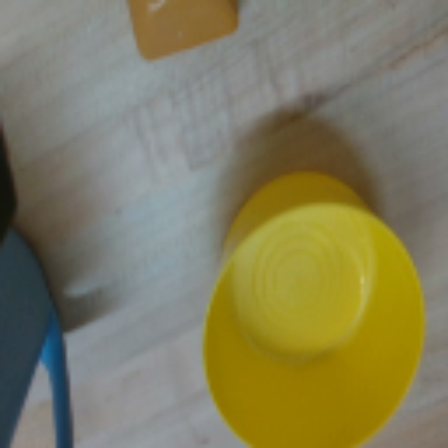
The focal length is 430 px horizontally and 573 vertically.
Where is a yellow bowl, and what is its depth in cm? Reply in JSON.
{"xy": [313, 337], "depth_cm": 26.4}
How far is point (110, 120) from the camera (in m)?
0.225
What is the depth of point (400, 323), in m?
0.235
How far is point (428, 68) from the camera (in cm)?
21.0
